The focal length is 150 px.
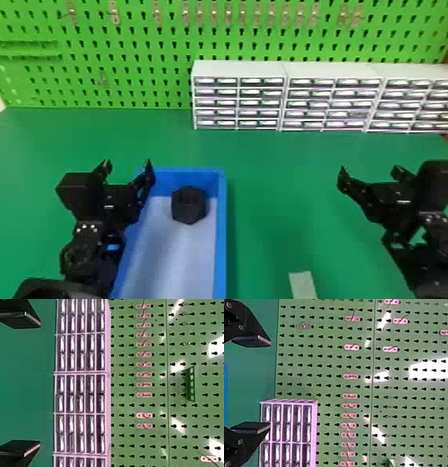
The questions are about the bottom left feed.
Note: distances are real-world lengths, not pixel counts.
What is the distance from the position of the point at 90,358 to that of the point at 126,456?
1.641 feet

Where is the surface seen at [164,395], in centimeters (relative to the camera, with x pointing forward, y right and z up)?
(73.7, 25.6, -6.0)

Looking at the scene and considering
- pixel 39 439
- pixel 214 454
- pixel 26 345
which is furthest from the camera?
pixel 214 454

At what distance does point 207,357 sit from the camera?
2.365 ft

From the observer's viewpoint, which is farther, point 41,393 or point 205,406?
point 205,406

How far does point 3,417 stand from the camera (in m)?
0.385

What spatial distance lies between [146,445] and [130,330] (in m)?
0.580

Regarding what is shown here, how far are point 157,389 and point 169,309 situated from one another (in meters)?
0.408

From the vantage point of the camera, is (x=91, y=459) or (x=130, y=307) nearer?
(x=91, y=459)

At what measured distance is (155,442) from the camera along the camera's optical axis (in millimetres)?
722

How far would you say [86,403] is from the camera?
614 millimetres

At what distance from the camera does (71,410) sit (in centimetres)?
61.9

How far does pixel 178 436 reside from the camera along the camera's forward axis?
28.01 inches

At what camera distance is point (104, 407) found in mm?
604

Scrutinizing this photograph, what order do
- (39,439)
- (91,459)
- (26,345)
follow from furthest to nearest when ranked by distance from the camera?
1. (91,459)
2. (39,439)
3. (26,345)

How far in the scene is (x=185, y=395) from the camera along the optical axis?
0.720 m

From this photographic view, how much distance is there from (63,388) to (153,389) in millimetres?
417

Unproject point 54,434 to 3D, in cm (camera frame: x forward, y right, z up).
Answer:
(62.6, -24.0, -21.4)

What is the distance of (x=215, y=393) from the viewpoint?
2.316 feet

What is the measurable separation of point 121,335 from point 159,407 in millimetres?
408

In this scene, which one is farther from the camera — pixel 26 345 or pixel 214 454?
pixel 214 454

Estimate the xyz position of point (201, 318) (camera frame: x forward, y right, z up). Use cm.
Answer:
(73.5, 44.0, 32.0)

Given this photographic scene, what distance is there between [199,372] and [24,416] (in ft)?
2.463
